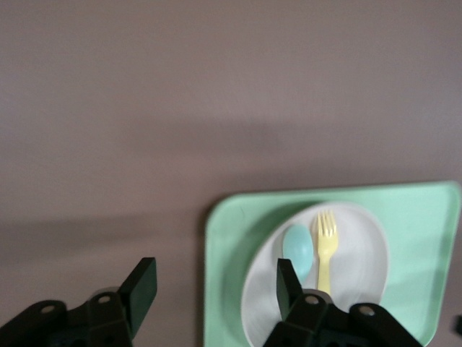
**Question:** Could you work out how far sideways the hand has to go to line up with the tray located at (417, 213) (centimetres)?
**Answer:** Right by 25.0 centimetres

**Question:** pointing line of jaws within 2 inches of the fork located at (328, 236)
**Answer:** No

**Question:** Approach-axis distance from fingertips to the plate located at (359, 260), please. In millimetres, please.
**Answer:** ~173 millimetres

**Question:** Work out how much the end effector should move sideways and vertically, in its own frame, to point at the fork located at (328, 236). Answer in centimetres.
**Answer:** Right by 11.9 centimetres, then down by 2.0 centimetres

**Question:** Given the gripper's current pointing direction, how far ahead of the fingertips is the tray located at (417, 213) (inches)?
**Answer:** ~7.8 inches

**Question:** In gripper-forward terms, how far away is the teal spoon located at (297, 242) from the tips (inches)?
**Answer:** ~5.5 inches

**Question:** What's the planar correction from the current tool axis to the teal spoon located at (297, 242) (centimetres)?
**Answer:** Right by 8.1 centimetres, then down by 2.2 centimetres

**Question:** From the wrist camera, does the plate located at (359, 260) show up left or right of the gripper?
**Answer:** Right

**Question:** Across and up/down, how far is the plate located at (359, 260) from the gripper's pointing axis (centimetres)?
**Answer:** Right by 16.6 centimetres, then down by 5.6 centimetres

